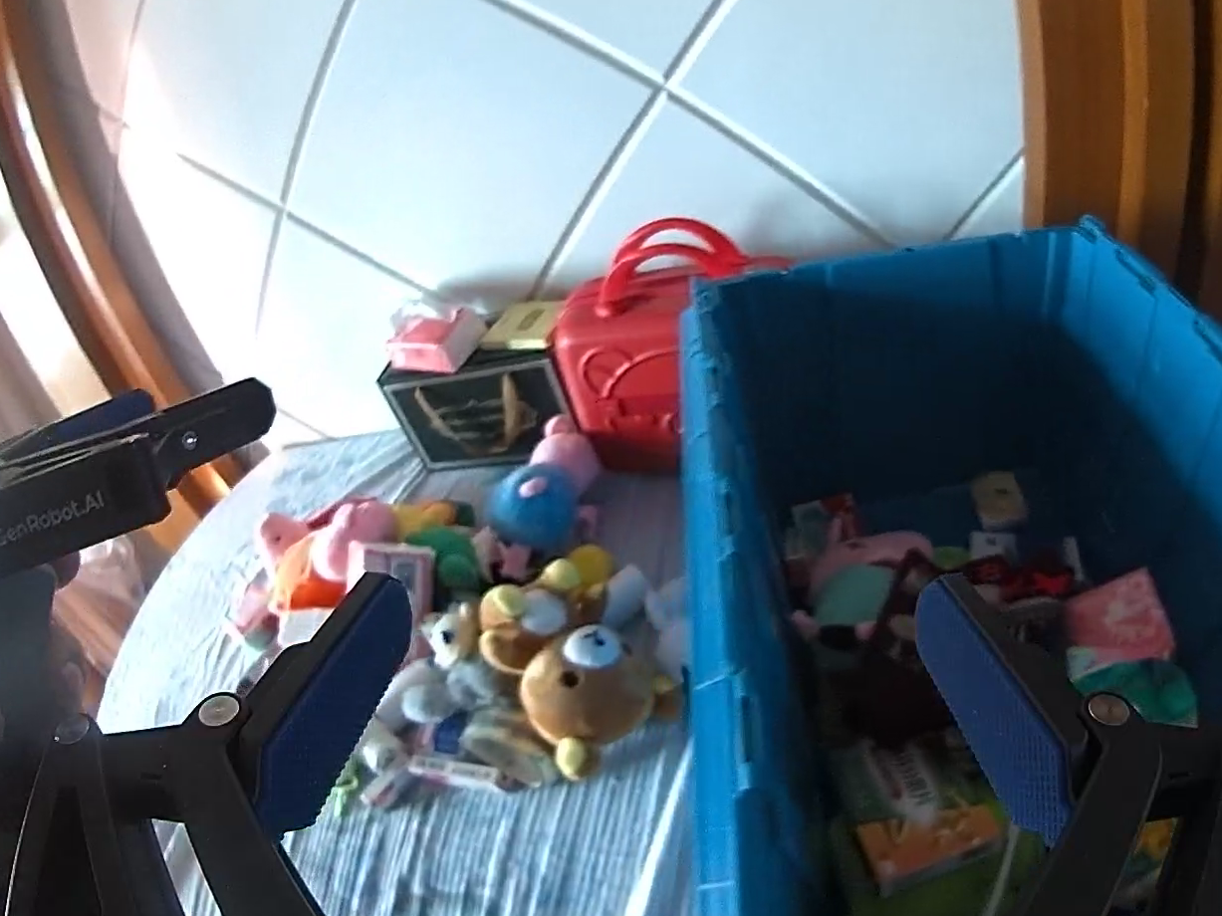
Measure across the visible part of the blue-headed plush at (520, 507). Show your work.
Real size: about 10.3 cm
Edge pixels: (486, 504), (578, 513)
Size in pixels = sqrt((578 - 486)^2 + (513 - 504)^2) = 92 px
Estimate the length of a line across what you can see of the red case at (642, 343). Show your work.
Real size: about 30.0 cm
Edge pixels: (587, 442), (709, 224)
Size in pixels = sqrt((709 - 587)^2 + (442 - 224)^2) = 250 px
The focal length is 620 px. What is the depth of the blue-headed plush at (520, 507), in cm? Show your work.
Depth = focal length * real size / size in pixels = 620 * 10.3 / 92 = 69.4 cm
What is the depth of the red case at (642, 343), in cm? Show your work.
Depth = focal length * real size / size in pixels = 620 * 30.0 / 250 = 74.4 cm
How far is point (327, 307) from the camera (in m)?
0.895
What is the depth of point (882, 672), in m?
0.402
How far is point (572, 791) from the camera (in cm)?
48.7
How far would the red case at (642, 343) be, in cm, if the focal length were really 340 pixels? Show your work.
Depth = focal length * real size / size in pixels = 340 * 30.0 / 250 = 40.8 cm
